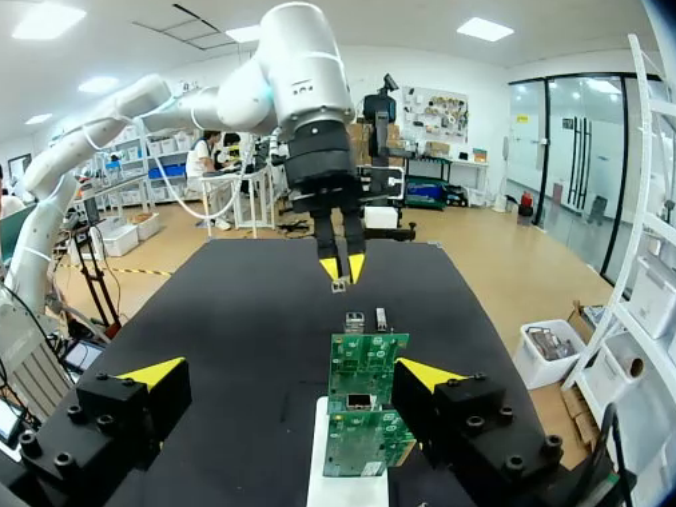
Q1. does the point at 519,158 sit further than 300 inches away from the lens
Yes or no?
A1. No.

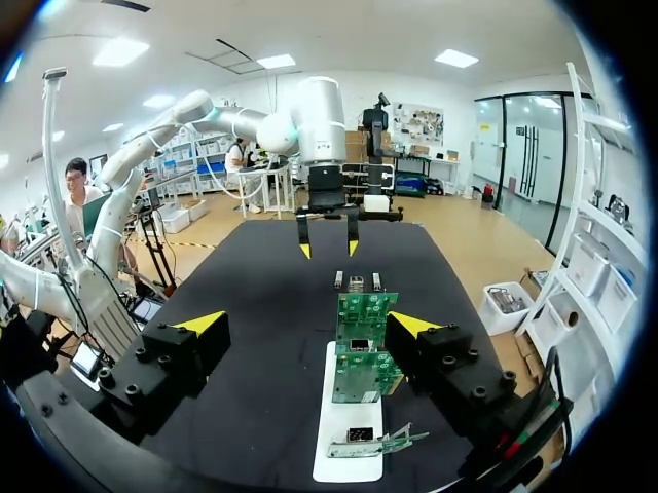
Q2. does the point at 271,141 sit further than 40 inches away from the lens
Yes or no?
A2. No.

